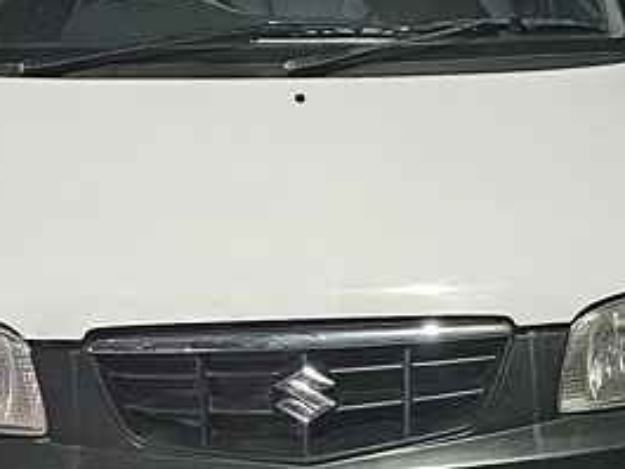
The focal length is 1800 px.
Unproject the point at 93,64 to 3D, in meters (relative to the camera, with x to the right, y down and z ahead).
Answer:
(-0.48, -0.37, 4.00)

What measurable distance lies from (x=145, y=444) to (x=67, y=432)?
135mm

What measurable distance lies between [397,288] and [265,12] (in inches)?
60.8

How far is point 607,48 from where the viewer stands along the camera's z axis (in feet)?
13.4

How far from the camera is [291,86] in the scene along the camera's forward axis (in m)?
3.83

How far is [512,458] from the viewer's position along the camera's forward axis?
9.88ft

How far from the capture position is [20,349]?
3.11 m

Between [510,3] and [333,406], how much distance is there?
5.66 feet

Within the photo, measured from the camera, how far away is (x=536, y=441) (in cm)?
304

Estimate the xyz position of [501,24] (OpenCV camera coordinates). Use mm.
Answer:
(439, -488, 4166)

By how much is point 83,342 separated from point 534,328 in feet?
2.52

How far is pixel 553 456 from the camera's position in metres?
3.02

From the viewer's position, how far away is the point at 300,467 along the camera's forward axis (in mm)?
3010

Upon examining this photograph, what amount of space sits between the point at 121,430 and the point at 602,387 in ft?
2.75

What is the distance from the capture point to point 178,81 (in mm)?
3892

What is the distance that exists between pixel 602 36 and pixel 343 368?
143 centimetres

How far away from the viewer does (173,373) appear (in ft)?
10.0

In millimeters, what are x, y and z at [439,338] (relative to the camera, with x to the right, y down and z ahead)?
(216, 176, 3037)

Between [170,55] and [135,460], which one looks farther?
[170,55]
